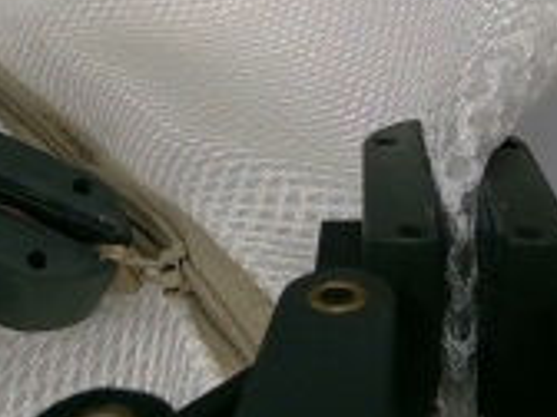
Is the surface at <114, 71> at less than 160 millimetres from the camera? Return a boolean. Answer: False
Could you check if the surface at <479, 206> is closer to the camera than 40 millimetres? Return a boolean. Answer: False
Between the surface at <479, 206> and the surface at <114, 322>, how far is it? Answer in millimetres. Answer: 94 millimetres
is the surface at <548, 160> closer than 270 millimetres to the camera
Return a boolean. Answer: True
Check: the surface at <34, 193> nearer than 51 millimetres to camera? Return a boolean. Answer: False
